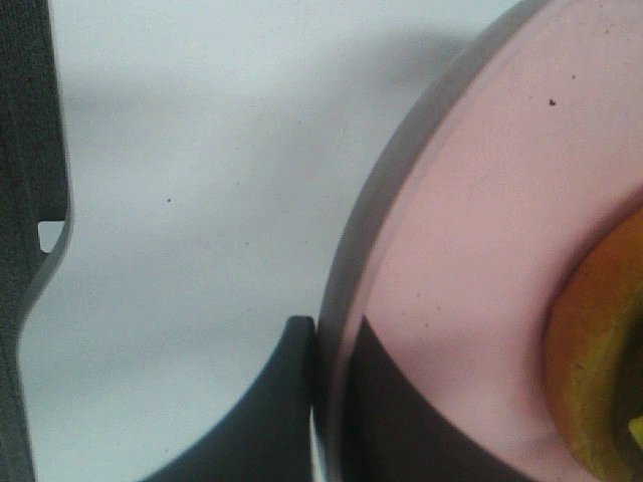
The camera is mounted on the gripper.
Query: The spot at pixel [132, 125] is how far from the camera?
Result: 19.0 centimeters
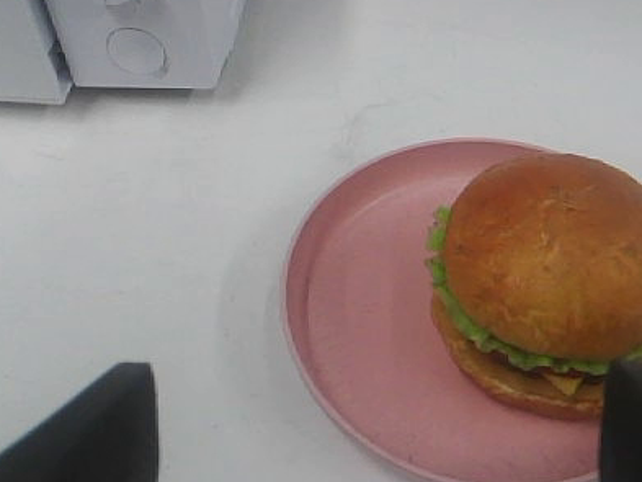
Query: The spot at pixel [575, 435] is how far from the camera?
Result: 37.5 centimeters
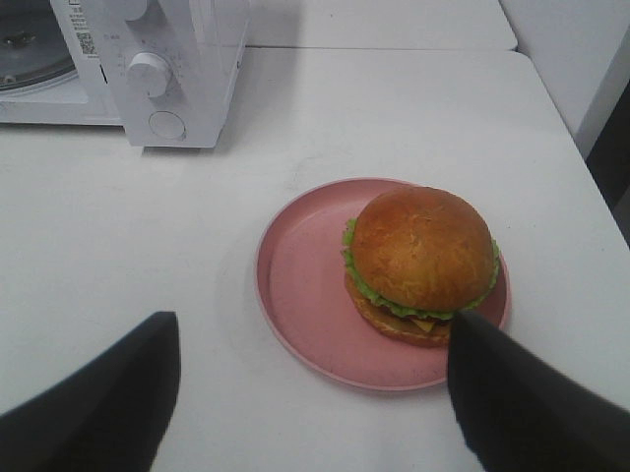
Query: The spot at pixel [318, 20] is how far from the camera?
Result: 75.7 centimeters
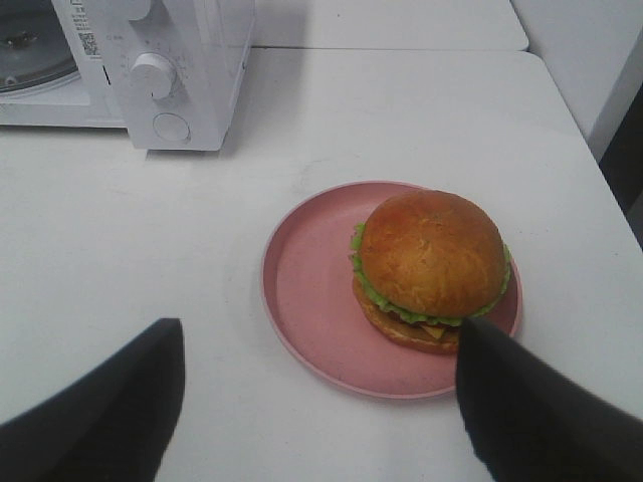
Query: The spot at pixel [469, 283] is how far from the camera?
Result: 32.8 centimeters
